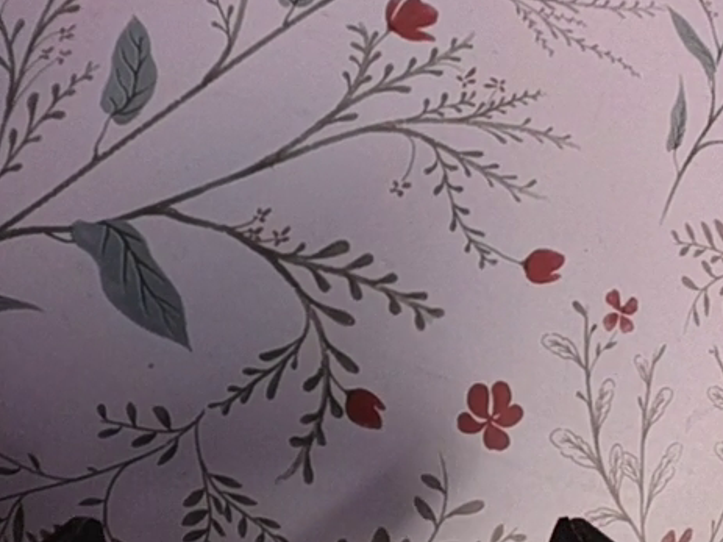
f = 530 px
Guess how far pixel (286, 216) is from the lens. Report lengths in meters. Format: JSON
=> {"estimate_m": 0.123}
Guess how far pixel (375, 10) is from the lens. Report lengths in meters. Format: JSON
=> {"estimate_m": 0.133}
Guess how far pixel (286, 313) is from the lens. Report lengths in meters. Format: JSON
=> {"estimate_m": 0.120}
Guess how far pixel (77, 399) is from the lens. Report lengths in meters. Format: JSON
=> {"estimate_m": 0.111}
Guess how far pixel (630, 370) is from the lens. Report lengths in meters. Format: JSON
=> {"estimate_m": 0.130}
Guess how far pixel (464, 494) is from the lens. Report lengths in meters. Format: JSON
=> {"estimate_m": 0.120}
